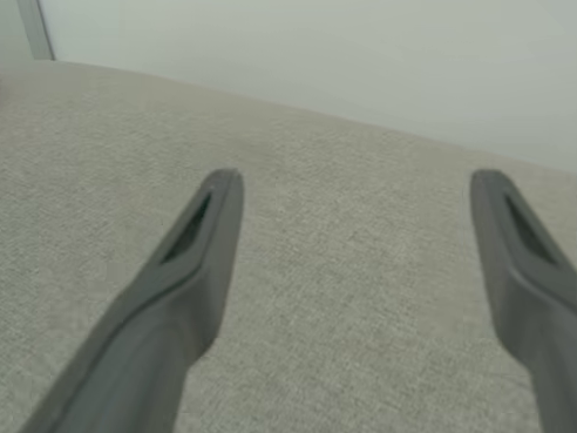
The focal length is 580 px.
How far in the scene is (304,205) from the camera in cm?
33.6

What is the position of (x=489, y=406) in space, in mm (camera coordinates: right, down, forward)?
(75, 71, 216)

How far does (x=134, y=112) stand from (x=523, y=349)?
43.8 cm

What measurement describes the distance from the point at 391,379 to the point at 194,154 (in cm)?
22.5

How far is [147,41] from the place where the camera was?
793 mm

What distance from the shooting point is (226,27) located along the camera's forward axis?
69.7 cm

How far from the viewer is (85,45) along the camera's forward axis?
34.43 inches

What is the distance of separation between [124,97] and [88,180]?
6.44 inches

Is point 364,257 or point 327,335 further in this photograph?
point 364,257

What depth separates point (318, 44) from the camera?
632 mm

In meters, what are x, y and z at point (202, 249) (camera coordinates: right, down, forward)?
(-0.013, 0.005, 0.092)

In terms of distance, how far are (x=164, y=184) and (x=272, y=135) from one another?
102 millimetres

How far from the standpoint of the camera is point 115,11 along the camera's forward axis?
0.798 metres

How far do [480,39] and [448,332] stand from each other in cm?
36.8

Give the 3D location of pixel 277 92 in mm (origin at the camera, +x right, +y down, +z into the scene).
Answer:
(-14, -153, 699)

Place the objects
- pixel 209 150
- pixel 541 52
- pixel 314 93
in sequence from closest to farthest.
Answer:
pixel 209 150 < pixel 541 52 < pixel 314 93

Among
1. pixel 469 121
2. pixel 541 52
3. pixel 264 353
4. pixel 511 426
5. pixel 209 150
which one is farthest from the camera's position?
pixel 469 121

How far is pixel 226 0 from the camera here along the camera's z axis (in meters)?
0.677

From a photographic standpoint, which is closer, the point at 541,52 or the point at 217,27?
the point at 541,52

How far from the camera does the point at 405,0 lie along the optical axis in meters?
0.546

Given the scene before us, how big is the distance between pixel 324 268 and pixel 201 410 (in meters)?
0.090

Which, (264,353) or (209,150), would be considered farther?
(209,150)

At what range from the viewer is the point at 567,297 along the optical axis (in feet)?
0.245
